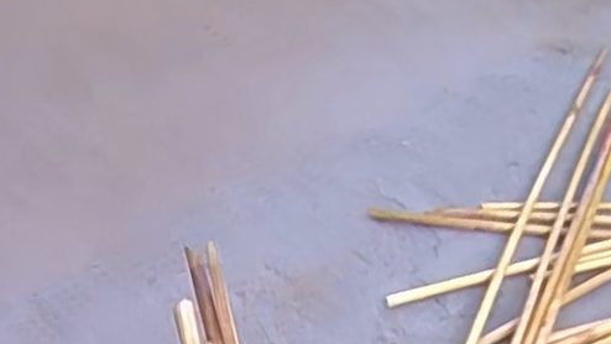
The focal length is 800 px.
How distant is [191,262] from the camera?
51.7 centimetres

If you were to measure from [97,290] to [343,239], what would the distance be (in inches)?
9.52

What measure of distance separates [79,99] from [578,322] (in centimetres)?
61.8

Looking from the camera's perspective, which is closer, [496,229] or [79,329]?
[79,329]

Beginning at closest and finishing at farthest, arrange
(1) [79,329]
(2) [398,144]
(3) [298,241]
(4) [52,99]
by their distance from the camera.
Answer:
1. (1) [79,329]
2. (3) [298,241]
3. (2) [398,144]
4. (4) [52,99]

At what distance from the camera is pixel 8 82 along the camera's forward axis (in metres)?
1.027

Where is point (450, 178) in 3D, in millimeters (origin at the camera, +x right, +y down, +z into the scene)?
(157, 7, 863)

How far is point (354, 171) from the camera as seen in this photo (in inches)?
33.67

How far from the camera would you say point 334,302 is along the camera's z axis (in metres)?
0.760

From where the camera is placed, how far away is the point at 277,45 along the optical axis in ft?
3.311

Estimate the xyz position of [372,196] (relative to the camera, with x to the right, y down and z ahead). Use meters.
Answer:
(0.071, 0.025, 0.837)

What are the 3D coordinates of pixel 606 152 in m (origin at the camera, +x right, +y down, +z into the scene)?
(0.333, -0.021, 0.879)

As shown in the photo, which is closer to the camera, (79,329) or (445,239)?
(79,329)

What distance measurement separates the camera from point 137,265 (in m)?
0.774

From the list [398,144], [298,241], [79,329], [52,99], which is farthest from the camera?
[52,99]

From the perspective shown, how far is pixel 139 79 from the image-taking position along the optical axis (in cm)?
97.4

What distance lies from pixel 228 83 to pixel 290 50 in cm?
9.6

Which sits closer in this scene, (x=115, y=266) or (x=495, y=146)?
(x=115, y=266)

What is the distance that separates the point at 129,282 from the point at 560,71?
0.570 meters

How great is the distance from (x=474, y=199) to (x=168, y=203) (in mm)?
324

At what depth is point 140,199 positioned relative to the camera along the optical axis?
0.852 metres

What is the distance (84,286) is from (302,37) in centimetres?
43.0

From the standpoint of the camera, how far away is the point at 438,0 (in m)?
1.063
